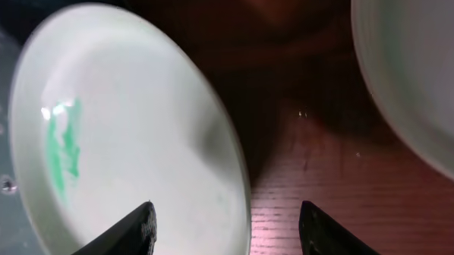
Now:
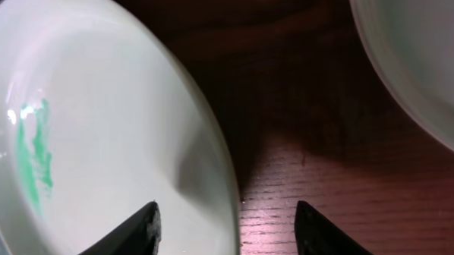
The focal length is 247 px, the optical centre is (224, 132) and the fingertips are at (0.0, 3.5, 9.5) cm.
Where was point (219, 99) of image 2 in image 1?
[234, 109]
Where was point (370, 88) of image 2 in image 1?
[368, 106]
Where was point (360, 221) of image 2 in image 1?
[352, 223]
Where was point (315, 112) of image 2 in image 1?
[318, 125]
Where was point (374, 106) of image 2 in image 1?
[370, 122]
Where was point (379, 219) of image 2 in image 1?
[369, 222]
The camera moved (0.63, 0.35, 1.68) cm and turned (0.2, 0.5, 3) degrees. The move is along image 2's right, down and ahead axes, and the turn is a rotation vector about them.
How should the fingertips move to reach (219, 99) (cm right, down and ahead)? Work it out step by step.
Match in image 1: (234, 109)
Lens distortion: small
With the camera's turn undone = (234, 109) rotated by (-0.2, -0.5, -3) degrees = (231, 109)
Parallax in x = 231 − 219 = 12 px
Pixels from centre = 231 − 224 = 7 px
Depth = (focal length × move right − pixels from centre × move ahead) / parallax = (247 × 0.63 − 7 × 1.68) / 12 = (155.61 − 11.76) / 12 = 143.85 / 12 = 12.0 cm
Right of the camera = (x − centre x) × depth / focal length = (219 − 224) × 12.0 / 247 = -0.2 cm
Down from the camera = (y − centre y) × depth / focal length = (99 − 132) × 12.0 / 247 = -1.6 cm
Offset = (right, down, depth) − fingertips = (-0.2, -1.6, 12.0) − (0.0, 3.5, 9.5) = (-0.2, -5.1, 2.5) cm
Between the fingers? no
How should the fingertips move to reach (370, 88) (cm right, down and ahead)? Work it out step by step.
Match in image 1: (368, 106)
Lens distortion: small
With the camera's turn undone = (368, 106) rotated by (-0.2, -0.5, -3) degrees = (364, 100)
Parallax in y = 100 − 88 = 12 px
Pixels from centre = 100 − 132 = -32 px
Depth = (focal length × move down − pixels from centre × move ahead) / parallax = (247 × 0.35 − (-32) × 1.68) / 12 = (86.45 − (-53.76)) / 12 = 140.21 / 12 = 11.7 cm
Right of the camera = (x − centre x) × depth / focal length = (370 − 224) × 11.7 / 247 = 6.9 cm
Down from the camera = (y − centre y) × depth / focal length = (88 − 132) × 11.7 / 247 = -2.1 cm
Offset = (right, down, depth) − fingertips = (6.9, -2.1, 11.7) − (0.0, 3.5, 9.5) = (6.9, -5.6, 2.2) cm
Between the fingers? no
